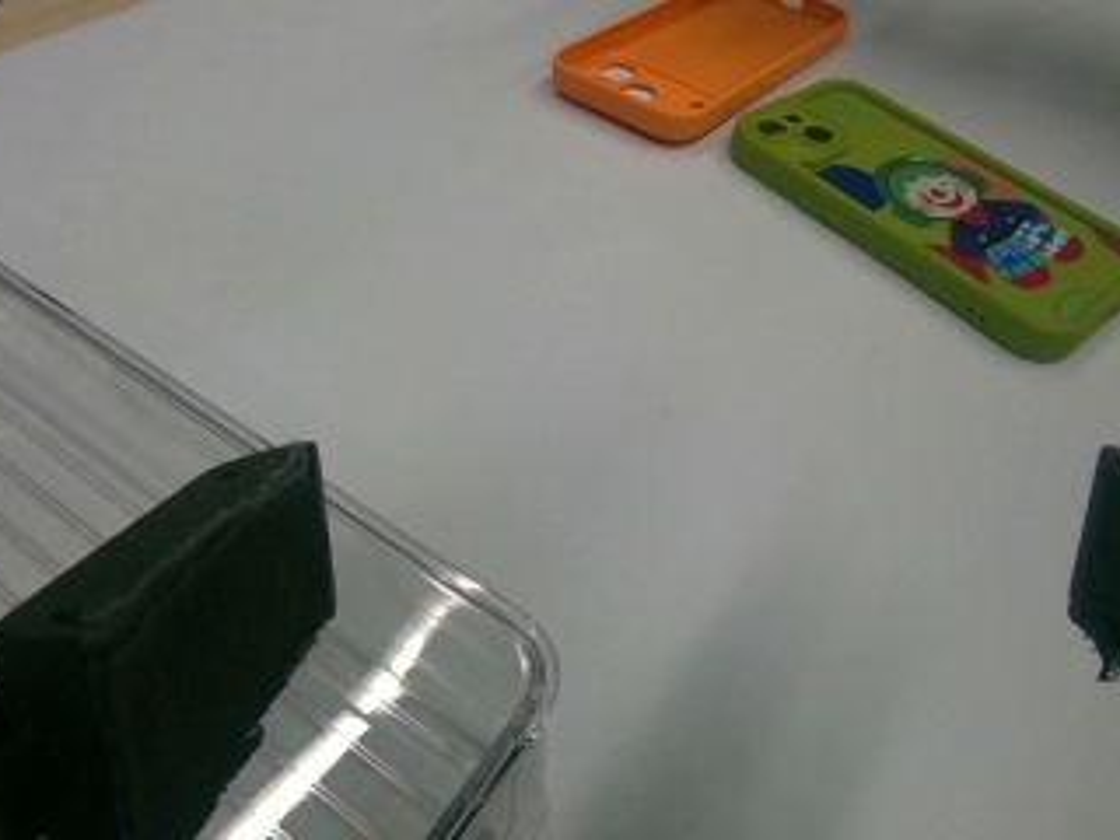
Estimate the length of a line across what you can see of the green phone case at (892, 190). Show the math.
Real size ≈ 15.2 cm
Edge pixels: (753, 111), (1112, 316)
Apparent size = √((1112 − 753)² + (316 − 111)²) = 413 px
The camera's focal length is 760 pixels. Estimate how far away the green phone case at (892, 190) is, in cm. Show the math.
Depth = focal length × real size / apparent size = 760 × 15.2 / 413 = 28.0 cm
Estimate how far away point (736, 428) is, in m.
0.220
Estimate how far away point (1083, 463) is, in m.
0.222
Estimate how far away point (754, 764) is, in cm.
16.4
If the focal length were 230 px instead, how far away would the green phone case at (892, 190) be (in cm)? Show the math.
Depth = focal length × real size / apparent size = 230 × 15.2 / 413 = 8.5 cm
